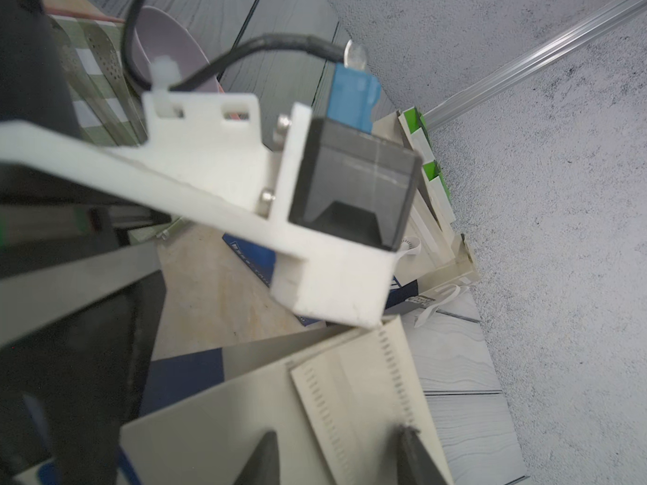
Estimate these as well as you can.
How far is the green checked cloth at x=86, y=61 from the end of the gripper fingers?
413 millimeters
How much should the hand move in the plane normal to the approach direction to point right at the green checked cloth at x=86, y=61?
left 260 millimeters; up 110 millimeters
